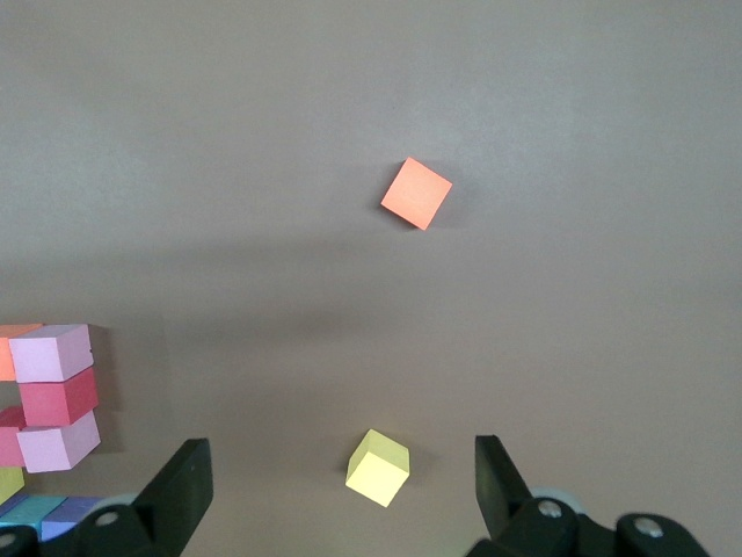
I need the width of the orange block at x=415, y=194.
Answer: 5.8 centimeters.
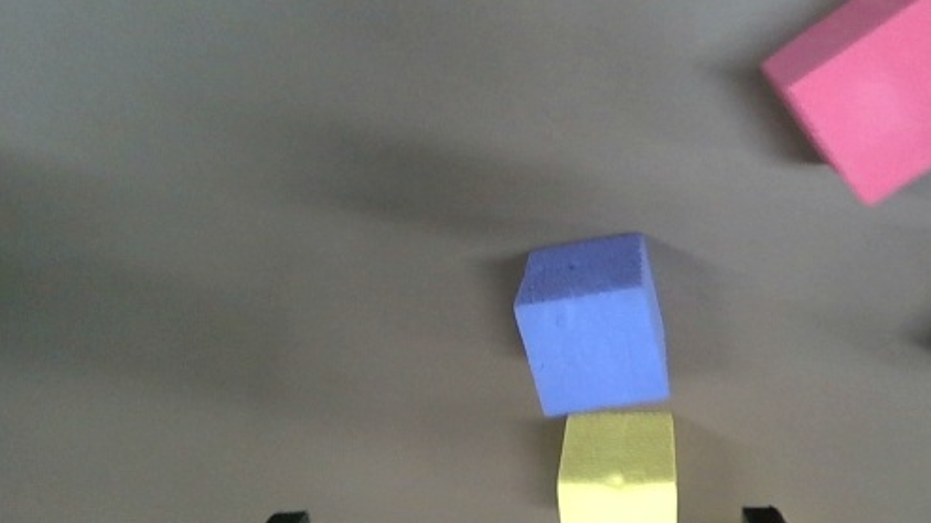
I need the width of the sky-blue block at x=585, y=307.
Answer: 6.1 centimeters.
